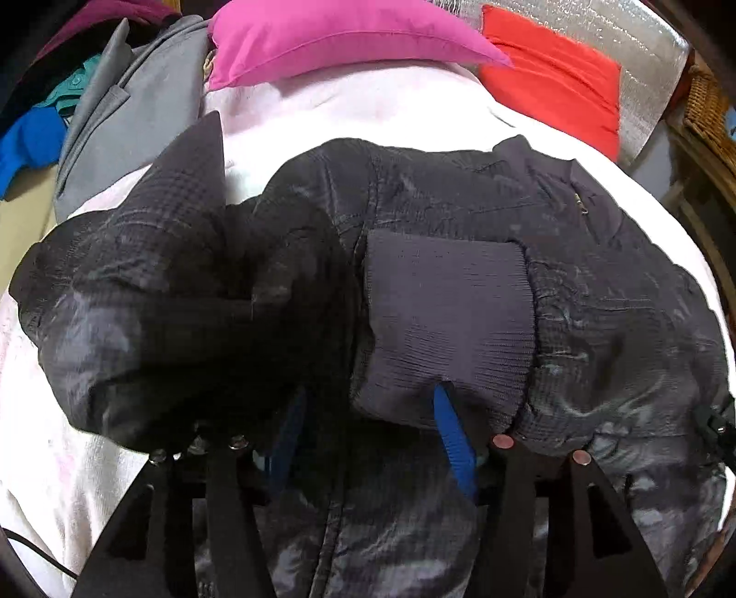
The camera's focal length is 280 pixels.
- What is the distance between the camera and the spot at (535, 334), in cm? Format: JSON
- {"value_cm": 10.4}
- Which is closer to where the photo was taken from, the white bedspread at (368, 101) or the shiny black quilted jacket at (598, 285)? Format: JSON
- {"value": "shiny black quilted jacket"}
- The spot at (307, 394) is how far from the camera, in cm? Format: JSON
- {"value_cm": 10.8}
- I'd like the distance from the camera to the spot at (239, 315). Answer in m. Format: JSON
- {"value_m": 0.089}
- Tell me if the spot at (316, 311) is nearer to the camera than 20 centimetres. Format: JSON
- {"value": true}
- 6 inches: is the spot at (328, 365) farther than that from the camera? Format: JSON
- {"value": false}
